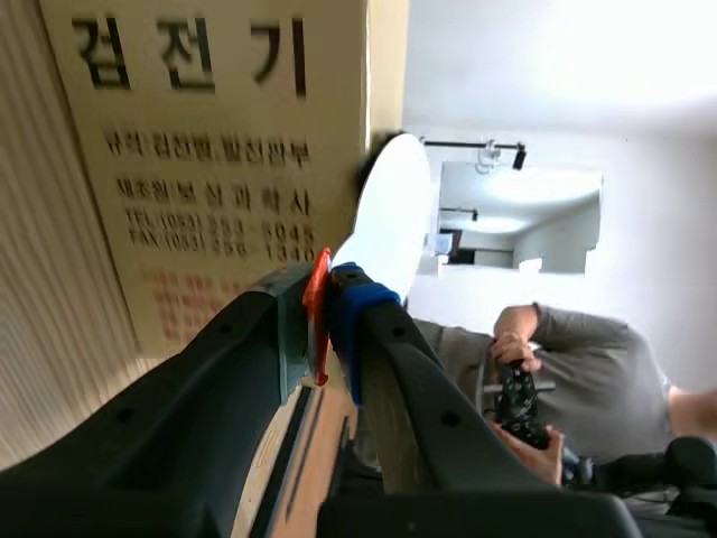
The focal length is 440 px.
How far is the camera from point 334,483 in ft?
2.396

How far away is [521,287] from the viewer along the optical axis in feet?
7.752

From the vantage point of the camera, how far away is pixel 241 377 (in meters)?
0.082

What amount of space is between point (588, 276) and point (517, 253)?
0.516 meters

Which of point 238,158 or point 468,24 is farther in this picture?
point 468,24

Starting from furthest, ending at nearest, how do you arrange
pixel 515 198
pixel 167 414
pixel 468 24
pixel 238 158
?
pixel 515 198, pixel 468 24, pixel 238 158, pixel 167 414

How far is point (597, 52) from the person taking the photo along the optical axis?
160.7 cm

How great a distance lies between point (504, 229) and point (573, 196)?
0.428 meters

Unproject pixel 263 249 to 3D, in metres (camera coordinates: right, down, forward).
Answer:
(-0.036, -0.006, 0.156)

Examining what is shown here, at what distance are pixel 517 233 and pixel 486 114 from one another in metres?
0.838

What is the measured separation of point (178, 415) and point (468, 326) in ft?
8.007

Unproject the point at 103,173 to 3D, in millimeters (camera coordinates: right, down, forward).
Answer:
(-95, -34, 157)

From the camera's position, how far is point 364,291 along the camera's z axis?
4.04 inches

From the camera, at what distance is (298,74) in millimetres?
127

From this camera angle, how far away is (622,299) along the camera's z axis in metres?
2.247

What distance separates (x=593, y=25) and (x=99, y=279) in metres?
1.775

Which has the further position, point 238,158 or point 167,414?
point 238,158

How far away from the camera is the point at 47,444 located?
0.167 m

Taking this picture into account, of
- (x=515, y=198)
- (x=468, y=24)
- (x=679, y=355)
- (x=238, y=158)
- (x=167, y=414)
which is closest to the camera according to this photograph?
(x=167, y=414)

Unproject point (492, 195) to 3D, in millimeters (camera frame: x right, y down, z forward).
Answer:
(764, -424, 2629)

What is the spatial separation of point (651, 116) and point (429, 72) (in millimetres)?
1063

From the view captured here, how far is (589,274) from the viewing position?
2283mm

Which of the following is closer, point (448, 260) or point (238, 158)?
point (238, 158)
